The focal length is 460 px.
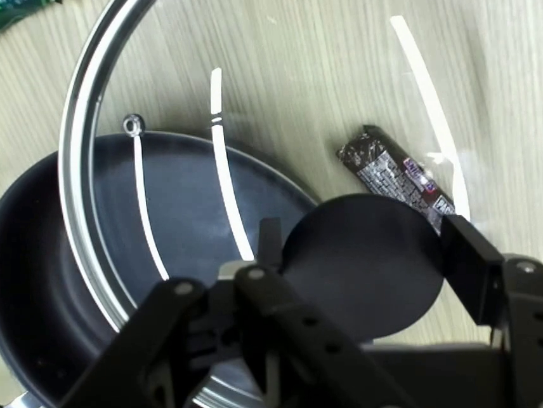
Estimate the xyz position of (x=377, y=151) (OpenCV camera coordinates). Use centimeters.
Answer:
(6.9, -3.4, 29.7)

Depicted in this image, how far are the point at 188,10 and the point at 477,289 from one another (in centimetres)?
25.1

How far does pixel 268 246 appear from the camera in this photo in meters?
0.144

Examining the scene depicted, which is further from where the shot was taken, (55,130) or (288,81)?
(55,130)

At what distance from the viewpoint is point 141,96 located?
326mm

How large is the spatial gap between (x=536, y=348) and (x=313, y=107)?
249 millimetres

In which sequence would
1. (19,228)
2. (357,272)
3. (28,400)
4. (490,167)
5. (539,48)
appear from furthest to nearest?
(28,400), (19,228), (490,167), (539,48), (357,272)

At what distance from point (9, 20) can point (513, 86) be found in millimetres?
331

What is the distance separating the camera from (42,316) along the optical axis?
15.02 inches

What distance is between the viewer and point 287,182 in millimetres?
277

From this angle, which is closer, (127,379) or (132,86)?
(127,379)

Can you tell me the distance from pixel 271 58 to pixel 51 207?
20.0 centimetres

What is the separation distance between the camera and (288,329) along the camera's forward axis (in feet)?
0.299

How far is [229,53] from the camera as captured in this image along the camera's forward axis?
30.7 cm

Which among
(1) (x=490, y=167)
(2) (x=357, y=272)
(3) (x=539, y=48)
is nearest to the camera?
(2) (x=357, y=272)

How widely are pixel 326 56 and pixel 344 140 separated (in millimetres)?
58

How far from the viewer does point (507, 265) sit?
12.2 cm

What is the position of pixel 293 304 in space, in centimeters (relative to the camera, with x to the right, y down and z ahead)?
(0.5, 2.2, 10.2)

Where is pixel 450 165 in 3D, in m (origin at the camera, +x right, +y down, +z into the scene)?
(0.124, -0.027, 0.319)

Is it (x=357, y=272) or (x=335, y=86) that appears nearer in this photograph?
(x=357, y=272)

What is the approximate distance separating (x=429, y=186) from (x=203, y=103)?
16.5cm

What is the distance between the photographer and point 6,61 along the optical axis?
0.328m

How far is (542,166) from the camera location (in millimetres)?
312
